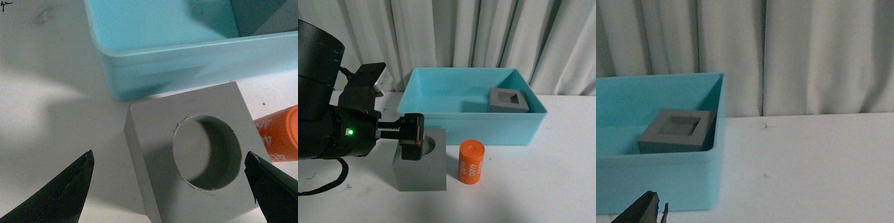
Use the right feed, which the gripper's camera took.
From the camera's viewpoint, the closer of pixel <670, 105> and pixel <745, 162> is pixel <745, 162>.
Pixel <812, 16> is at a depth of 528 millimeters.
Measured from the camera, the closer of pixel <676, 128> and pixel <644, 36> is pixel <676, 128>.
